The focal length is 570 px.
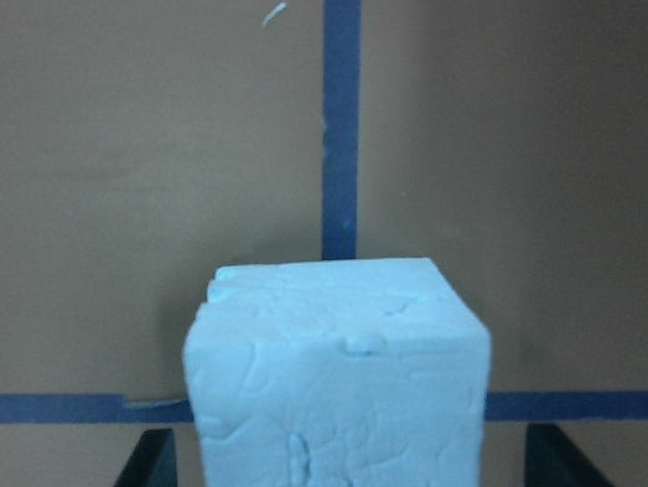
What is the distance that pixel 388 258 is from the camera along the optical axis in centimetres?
16.9

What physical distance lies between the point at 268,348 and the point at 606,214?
0.114 metres

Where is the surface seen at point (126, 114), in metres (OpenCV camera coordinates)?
(-0.055, -0.036, 0.157)

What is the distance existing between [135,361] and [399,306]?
9.1 cm

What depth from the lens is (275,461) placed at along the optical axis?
114 mm

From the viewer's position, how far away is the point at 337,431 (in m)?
0.113

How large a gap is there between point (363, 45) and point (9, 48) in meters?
0.096

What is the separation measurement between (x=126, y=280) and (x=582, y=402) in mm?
144

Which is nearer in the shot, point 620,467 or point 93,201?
point 93,201

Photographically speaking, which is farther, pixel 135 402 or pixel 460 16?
pixel 135 402

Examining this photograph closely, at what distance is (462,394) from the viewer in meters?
0.112

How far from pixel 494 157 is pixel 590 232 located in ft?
0.119

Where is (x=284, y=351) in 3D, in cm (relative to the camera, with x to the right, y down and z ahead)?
(-0.8, 2.1, 10.9)

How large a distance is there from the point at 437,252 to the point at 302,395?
0.074 metres

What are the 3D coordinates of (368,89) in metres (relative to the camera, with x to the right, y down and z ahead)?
(0.012, -0.042, 0.158)

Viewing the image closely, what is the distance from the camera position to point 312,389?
11.1 cm

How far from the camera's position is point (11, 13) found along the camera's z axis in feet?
0.491

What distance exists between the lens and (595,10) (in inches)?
6.16

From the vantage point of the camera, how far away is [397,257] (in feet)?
0.555

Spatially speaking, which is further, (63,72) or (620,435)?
(620,435)

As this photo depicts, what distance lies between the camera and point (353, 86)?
158 mm
